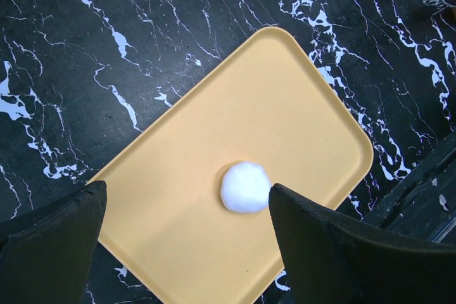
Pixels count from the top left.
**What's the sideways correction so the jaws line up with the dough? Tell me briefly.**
Approximately 6.0 cm to the right.

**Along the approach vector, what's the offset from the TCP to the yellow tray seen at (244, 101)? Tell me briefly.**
About 16.4 cm, forward only.

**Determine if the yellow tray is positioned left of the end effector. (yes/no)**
no

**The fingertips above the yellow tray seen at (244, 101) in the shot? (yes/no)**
No.

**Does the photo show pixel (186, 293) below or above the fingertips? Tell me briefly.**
In the photo, pixel (186, 293) is below the fingertips.

